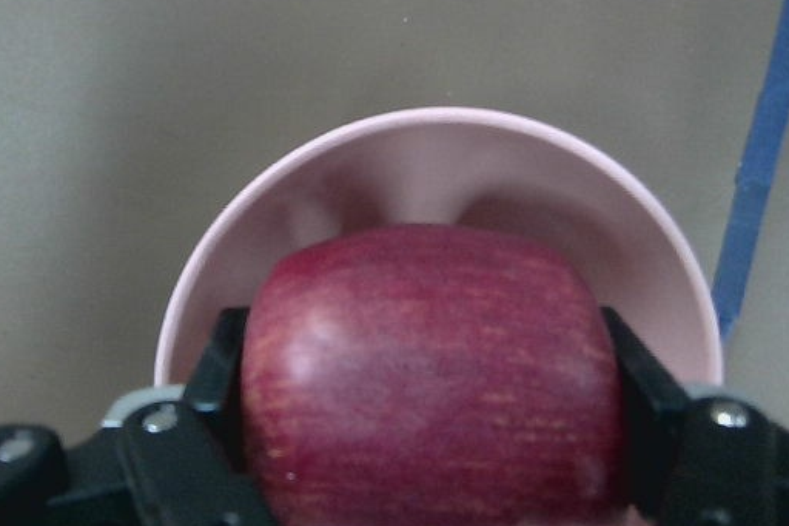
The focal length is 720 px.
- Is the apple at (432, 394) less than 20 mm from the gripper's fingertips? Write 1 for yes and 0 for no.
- 0
